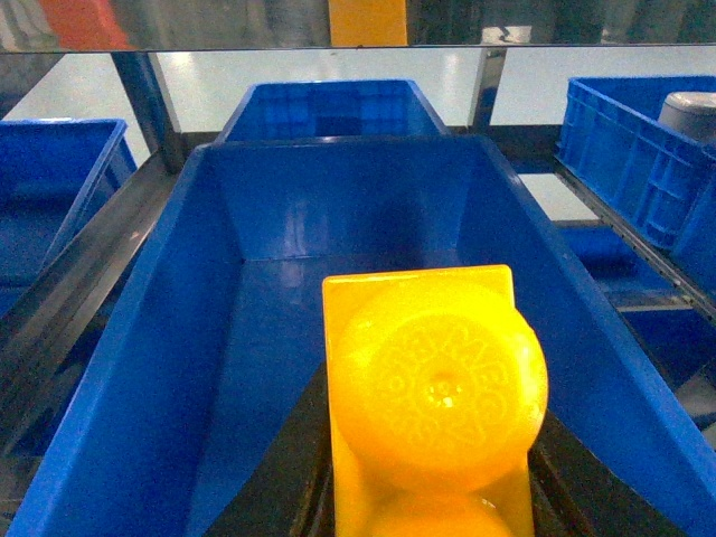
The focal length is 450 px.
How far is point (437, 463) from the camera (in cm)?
6.2
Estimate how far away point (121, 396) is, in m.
0.287
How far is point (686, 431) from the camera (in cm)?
24.8
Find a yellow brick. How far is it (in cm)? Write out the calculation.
Location: (431, 392)
Opposite edges: (328, 411), (547, 398)
Span in the image = √((547 - 328)² + (411 - 398)²) = 219 px
Physical span ≈ 3.2 cm
Distance from the camera = focal length × physical span / span in the image = 450 × 3.2 / 219 = 6.6 cm
